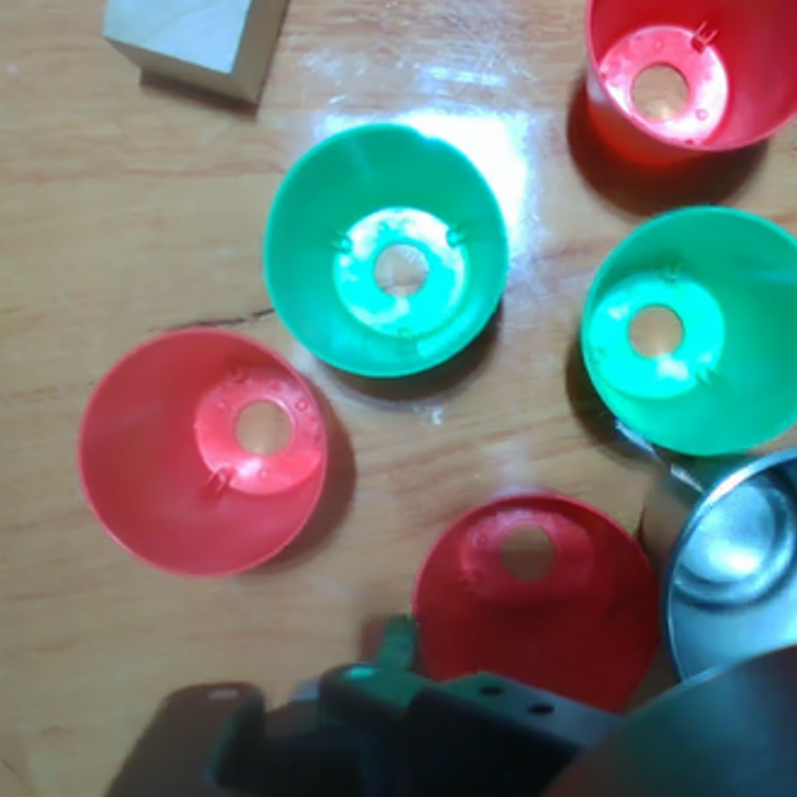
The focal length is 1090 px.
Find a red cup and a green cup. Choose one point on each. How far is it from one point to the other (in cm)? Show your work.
Red cup: pixel (204, 505), depth ≈ 40.0 cm
Green cup: pixel (711, 393), depth ≈ 41.3 cm
Offset across the image ≈ 19.2 cm
Depth offset = 41.3 − 40.0 = 1.3 cm
Distance = √(offset across the image² + depth offset²) = √(19.2² + 1.3²) = 19.2 cm
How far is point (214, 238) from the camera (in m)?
0.425
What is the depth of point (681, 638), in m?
0.399
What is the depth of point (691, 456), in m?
0.403
